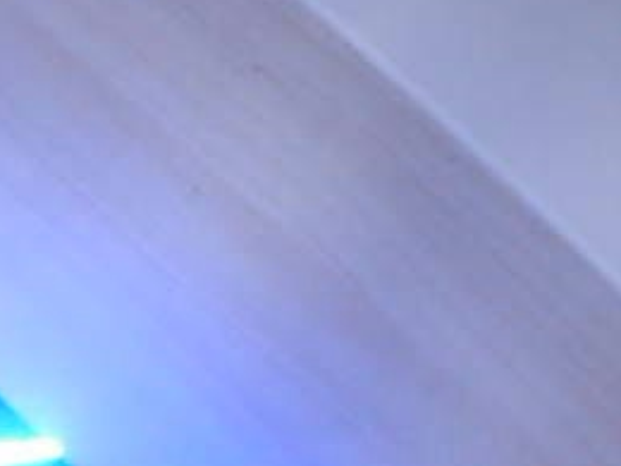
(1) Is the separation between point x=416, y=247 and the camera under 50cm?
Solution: Yes.
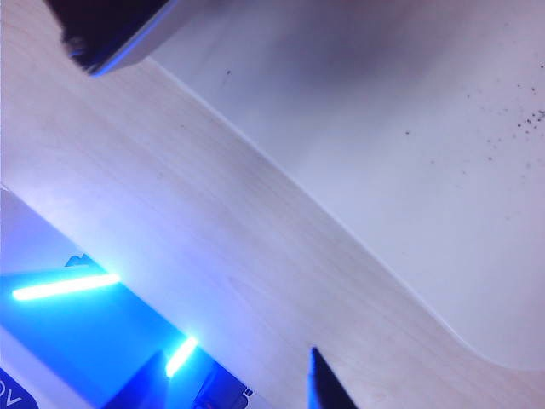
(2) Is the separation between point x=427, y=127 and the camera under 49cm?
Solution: Yes.
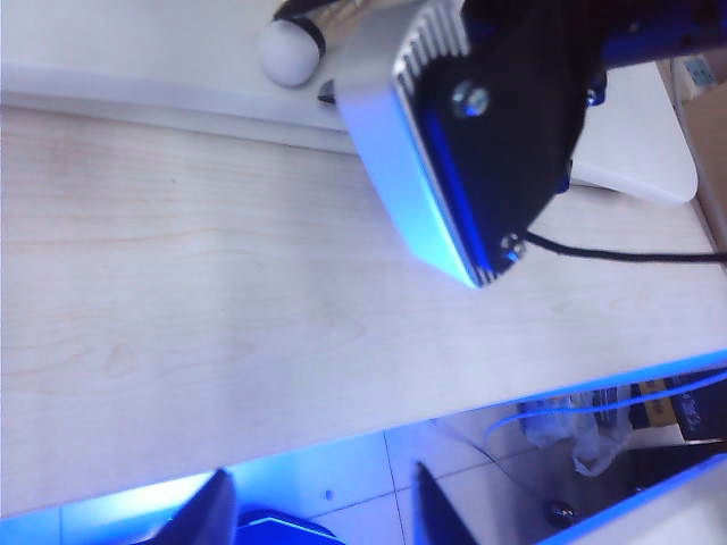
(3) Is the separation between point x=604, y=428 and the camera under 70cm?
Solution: No.
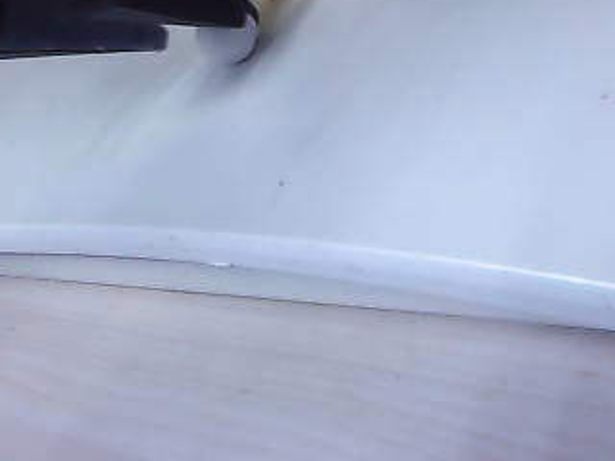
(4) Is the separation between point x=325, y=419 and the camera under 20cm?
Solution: No.
